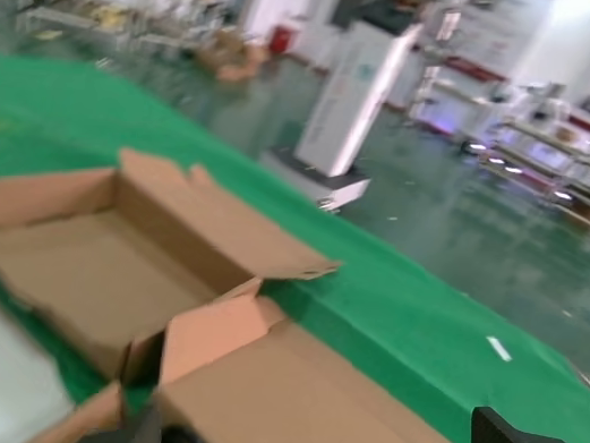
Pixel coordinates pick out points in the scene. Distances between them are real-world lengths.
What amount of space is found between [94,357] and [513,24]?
6551 millimetres

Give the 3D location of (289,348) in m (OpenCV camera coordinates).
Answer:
(-0.006, 0.136, 0.472)

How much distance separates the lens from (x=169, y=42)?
16.335 ft

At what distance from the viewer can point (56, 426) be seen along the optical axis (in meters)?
0.255

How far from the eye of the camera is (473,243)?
3536 mm

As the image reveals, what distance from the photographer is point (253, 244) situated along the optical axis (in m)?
0.601

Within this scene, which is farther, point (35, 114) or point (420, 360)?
point (35, 114)

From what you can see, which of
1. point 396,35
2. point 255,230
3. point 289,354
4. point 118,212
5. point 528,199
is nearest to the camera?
point 289,354

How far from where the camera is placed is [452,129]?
5.729m

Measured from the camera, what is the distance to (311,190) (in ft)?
8.171

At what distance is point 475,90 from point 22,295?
20.001 ft

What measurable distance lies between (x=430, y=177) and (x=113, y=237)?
4471 millimetres

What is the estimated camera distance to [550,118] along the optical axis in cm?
532.8

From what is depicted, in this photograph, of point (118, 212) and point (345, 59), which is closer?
point (118, 212)

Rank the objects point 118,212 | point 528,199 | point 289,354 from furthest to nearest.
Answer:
point 528,199, point 118,212, point 289,354

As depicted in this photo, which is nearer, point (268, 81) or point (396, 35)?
point (396, 35)

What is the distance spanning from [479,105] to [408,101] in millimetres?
859

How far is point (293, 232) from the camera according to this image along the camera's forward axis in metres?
0.721

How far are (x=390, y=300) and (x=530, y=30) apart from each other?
6.183 metres

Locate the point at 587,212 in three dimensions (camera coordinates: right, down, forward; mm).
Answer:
(3395, -104, 5213)

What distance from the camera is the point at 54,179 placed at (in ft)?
1.578

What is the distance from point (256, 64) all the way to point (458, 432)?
5.355 meters

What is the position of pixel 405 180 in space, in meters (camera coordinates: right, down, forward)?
(1.039, -0.381, 4.211)
